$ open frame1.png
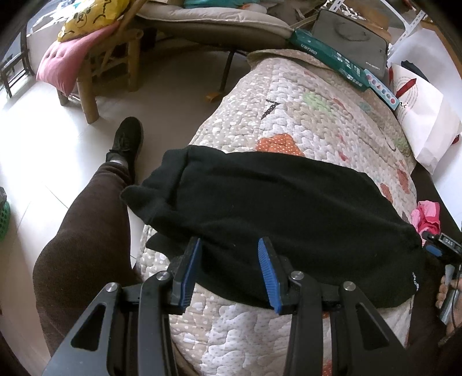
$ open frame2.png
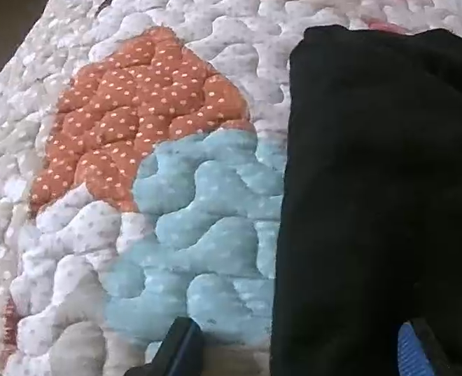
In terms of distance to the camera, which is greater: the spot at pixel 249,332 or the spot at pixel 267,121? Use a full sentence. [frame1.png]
From the camera's viewpoint, the farther of the spot at pixel 249,332 and the spot at pixel 267,121 is the spot at pixel 267,121.

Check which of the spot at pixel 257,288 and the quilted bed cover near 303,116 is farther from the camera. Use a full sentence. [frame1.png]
Between the spot at pixel 257,288 and the quilted bed cover near 303,116, the object deeper in the scene is the quilted bed cover near 303,116.

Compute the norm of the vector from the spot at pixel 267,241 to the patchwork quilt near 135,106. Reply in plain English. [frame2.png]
Straight-line distance, the spot at pixel 267,241 to the patchwork quilt near 135,106: 7.7 cm.

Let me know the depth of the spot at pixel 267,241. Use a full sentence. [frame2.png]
The z-distance from the camera to the spot at pixel 267,241 is 14.2 cm.

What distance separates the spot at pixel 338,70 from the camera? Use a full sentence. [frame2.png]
From the lens, the spot at pixel 338,70 is about 15.6 cm away.

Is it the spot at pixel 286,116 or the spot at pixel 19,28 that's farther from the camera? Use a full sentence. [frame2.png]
Between the spot at pixel 286,116 and the spot at pixel 19,28, the greater distance from the camera belongs to the spot at pixel 19,28.

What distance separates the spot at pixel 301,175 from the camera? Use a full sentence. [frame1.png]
The spot at pixel 301,175 lies at roughly 19.0 cm from the camera.

